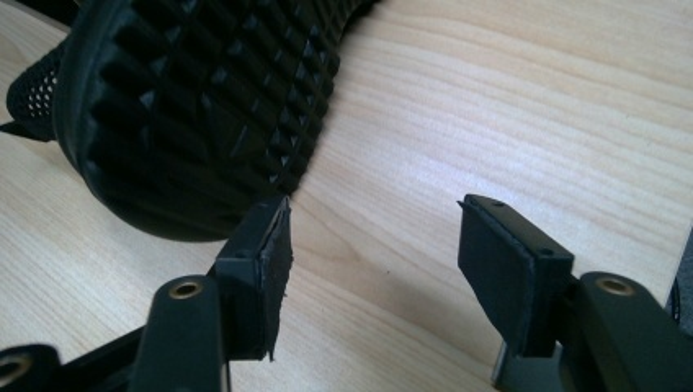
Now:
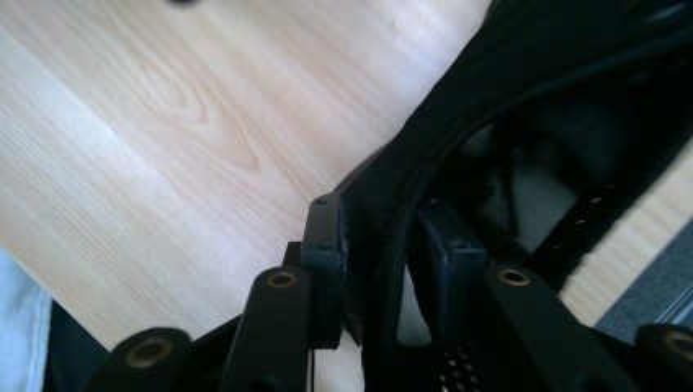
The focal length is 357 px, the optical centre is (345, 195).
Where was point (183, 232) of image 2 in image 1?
[138, 261]
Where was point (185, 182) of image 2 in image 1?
hidden
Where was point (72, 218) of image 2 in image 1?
[22, 275]
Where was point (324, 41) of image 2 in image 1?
hidden
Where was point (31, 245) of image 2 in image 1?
out of view
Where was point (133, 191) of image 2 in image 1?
[87, 231]
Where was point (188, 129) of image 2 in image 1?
hidden
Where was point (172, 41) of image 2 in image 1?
hidden
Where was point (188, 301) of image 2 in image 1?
hidden
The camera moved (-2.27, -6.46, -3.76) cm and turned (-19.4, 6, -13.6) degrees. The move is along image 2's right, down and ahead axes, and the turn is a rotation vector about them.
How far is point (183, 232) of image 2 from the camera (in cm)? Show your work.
In image 1: (138, 261)
Lens distortion: small
With the camera's turn undone = (138, 261) rotated by (19.4, -6, 13.6) degrees = (84, 80)
Shift in y = 80 - 232 = -152 px
Pixels from centre = 80 - 195 = -115 px
Depth = (focal length * move down - pixels from centre * move ahead) / shift = (357 * (-6.46) - (-115) * (-3.76)) / (-152) = (-2306.22 - 432.4) / (-152) = -2738.62 / (-152) = 18.0 cm
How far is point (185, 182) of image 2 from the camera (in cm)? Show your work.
In image 1: hidden, so can't triangulate
Estimated depth ~ 18.1 cm
